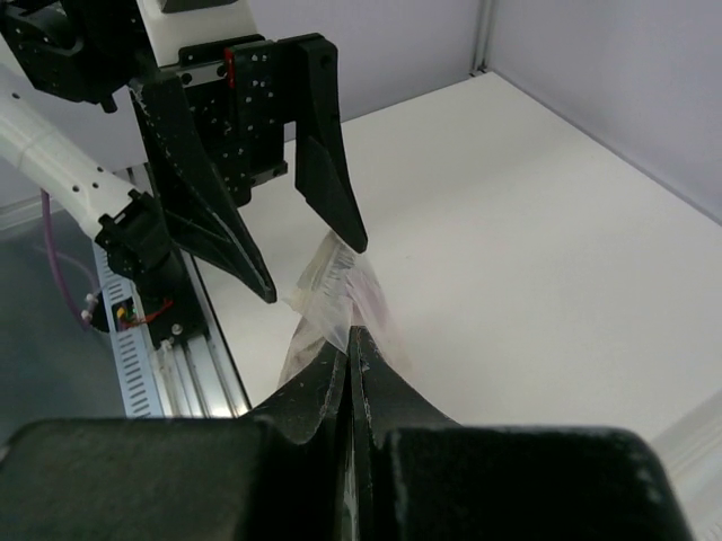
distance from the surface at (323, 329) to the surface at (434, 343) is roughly 431 mm
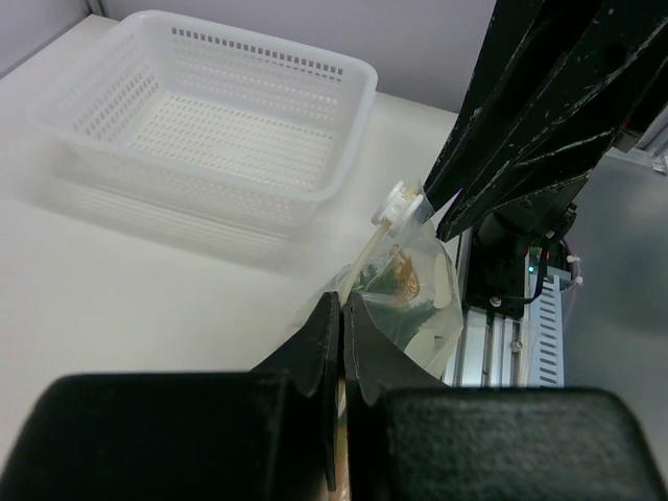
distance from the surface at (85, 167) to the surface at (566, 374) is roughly 627 mm
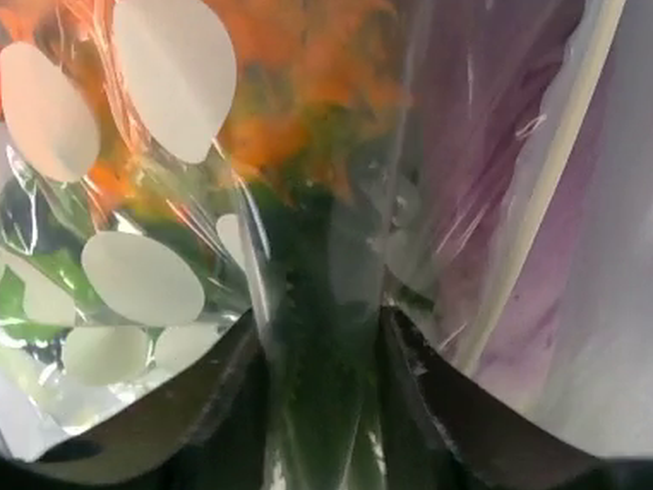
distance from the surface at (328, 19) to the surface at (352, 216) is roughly 34 mm
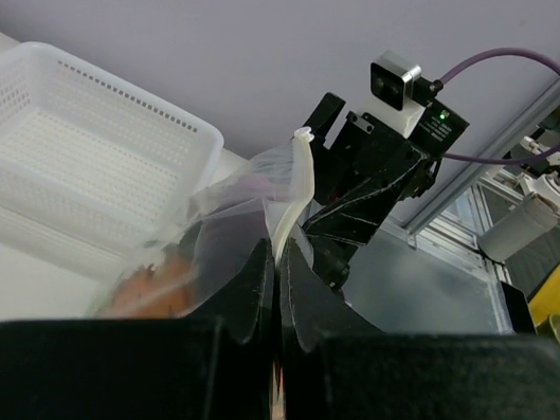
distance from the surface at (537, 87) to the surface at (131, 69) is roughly 757 mm
